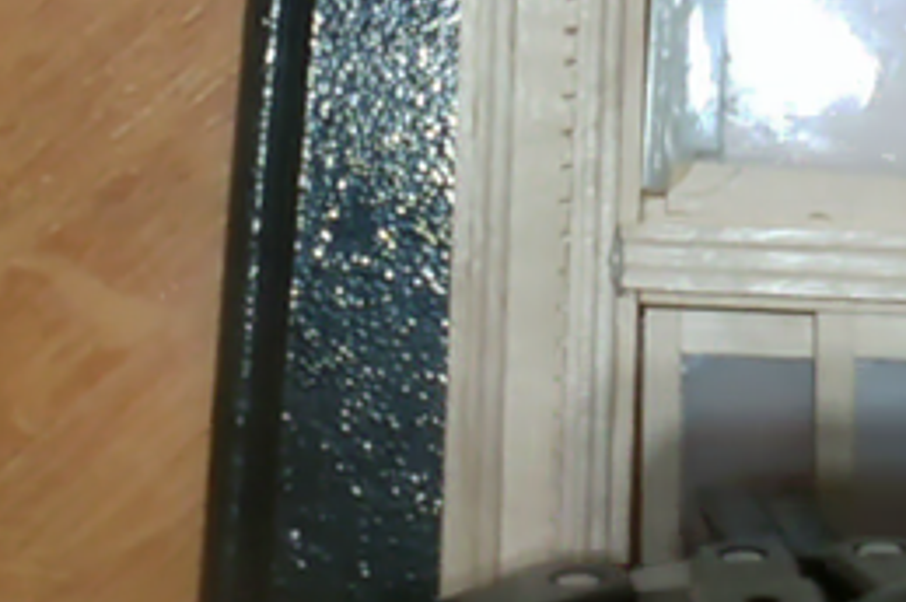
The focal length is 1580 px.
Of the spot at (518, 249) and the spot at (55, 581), the spot at (55, 581) is lower.
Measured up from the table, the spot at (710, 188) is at 1.0 inches.
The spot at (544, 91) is 1.3 inches above the table.
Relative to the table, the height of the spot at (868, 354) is 1.0 inches.
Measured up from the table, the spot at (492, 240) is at 1.3 inches.
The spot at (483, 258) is 1.3 inches above the table.
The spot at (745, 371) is 0.8 inches above the table.
